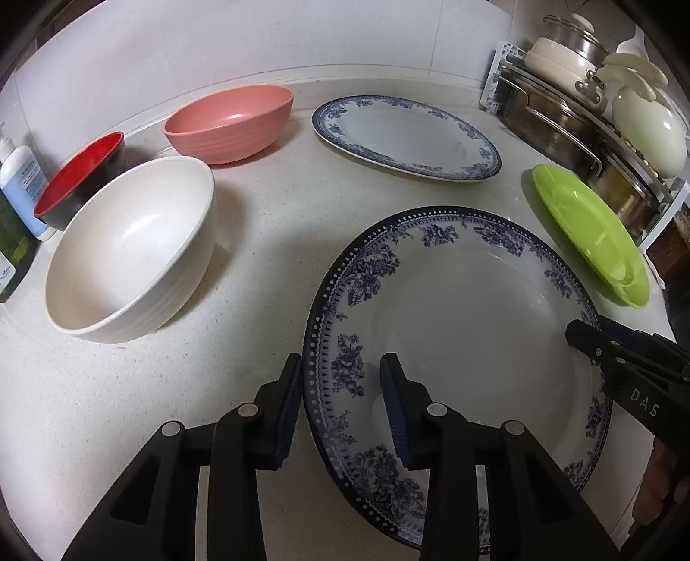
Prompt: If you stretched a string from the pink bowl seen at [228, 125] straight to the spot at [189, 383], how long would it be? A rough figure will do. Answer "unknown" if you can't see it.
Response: 18 cm

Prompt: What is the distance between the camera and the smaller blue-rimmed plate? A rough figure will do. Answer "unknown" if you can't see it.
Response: 26 cm

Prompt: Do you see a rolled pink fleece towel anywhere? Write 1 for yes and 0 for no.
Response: 0

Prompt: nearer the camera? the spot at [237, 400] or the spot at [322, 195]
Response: The spot at [237, 400]

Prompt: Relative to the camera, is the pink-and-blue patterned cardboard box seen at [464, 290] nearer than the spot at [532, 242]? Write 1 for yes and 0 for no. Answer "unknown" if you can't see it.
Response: unknown

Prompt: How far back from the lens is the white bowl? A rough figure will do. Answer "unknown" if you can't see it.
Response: 16 cm

